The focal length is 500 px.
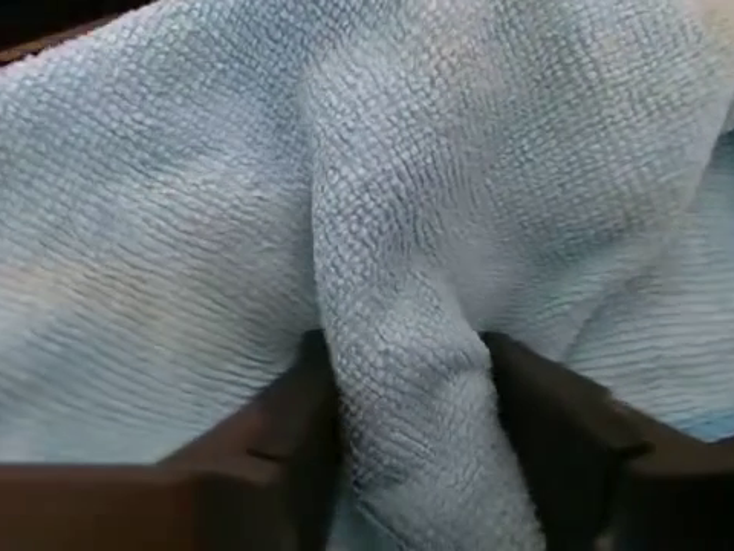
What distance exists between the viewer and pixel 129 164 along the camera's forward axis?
0.098 meters

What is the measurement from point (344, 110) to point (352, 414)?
5.4 centimetres

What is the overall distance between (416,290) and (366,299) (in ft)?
0.033

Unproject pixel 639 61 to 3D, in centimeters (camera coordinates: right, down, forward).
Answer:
(5.2, -4.1, 9.4)

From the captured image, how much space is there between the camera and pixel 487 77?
9.2 cm

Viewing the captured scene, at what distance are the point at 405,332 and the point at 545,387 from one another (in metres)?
0.024

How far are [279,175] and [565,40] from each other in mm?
60

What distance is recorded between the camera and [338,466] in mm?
96

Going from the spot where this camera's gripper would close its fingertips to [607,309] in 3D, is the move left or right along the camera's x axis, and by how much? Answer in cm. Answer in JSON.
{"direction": "right", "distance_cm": 4.2}

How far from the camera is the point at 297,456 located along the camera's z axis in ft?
0.218

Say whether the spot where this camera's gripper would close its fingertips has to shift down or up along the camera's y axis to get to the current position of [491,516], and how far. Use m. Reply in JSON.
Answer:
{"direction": "down", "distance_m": 0.023}

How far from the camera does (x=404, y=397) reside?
8.5cm

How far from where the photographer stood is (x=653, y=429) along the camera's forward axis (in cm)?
6.5

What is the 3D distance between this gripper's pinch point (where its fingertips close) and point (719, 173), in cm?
8.3

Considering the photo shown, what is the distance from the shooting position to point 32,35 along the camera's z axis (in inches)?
4.33

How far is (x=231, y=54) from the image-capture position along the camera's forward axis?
0.317 feet

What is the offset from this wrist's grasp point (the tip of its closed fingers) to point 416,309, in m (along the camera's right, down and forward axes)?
(-0.001, -0.014, -0.019)

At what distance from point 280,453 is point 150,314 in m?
0.049

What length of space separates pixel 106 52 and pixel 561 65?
8.7 cm

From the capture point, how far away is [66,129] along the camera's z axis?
0.311 ft

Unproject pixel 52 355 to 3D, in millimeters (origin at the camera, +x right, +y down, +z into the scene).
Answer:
(-60, 15, 93)

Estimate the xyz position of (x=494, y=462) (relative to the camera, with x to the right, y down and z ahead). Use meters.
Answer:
(0.023, 0.034, 0.088)
